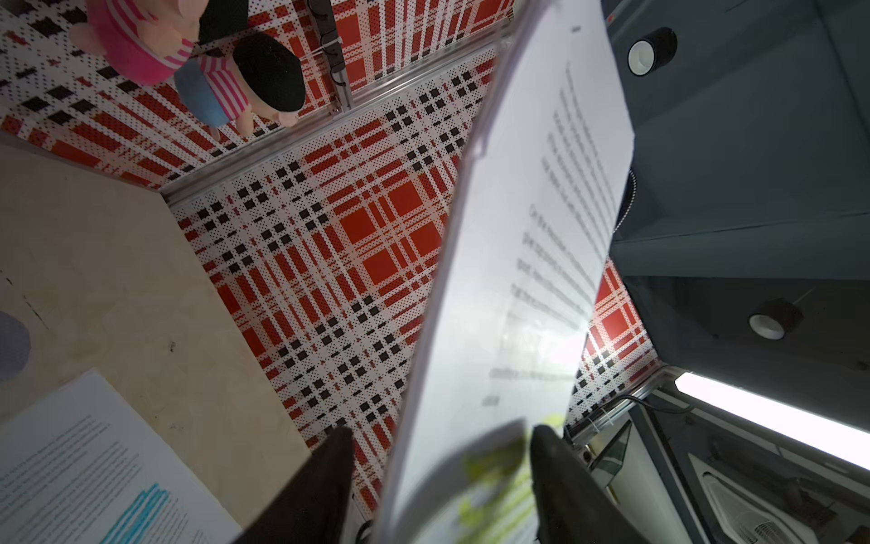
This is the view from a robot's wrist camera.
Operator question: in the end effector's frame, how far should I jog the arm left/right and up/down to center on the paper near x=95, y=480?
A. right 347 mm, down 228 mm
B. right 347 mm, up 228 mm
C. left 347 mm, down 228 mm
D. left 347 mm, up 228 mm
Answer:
C
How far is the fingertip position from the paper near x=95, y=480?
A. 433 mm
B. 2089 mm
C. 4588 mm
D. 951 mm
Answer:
A
